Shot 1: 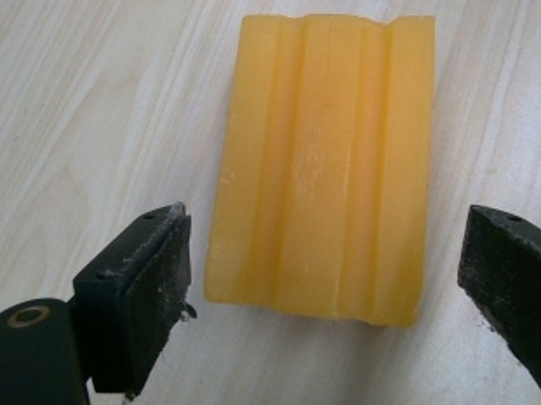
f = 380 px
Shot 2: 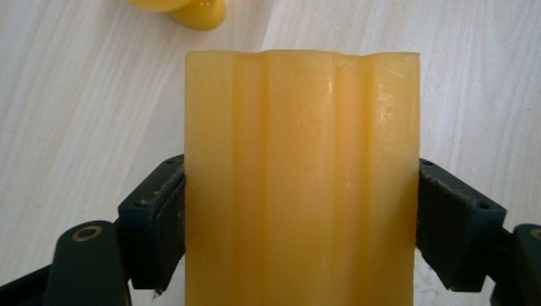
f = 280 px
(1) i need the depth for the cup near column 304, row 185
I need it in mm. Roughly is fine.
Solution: 74 millimeters
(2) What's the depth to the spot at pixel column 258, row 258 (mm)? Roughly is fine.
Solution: 78 millimeters
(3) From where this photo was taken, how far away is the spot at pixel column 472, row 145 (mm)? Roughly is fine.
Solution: 155 millimeters
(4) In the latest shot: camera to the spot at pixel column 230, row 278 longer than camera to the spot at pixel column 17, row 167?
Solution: no
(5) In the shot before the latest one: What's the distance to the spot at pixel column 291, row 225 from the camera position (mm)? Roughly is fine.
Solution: 124 millimeters
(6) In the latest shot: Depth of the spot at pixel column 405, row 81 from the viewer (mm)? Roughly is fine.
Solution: 75 millimeters
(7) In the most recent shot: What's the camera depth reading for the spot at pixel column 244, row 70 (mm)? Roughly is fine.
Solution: 74 millimeters
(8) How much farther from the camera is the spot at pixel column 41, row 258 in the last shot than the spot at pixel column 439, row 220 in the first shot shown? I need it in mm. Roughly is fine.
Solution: 26 millimeters
